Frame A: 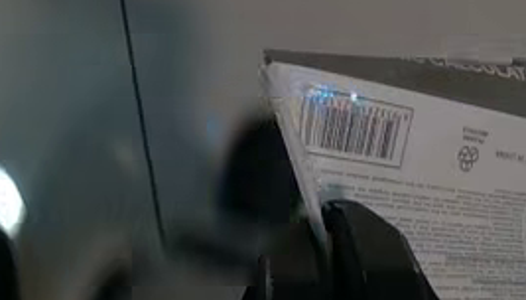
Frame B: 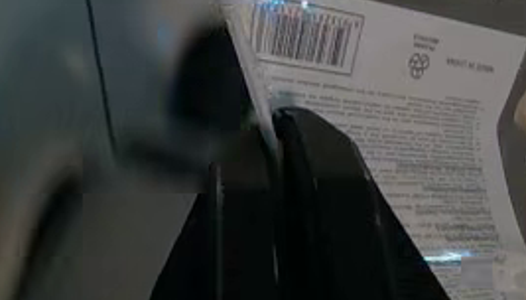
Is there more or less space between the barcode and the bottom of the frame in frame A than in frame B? less
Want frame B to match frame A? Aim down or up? up
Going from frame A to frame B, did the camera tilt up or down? down
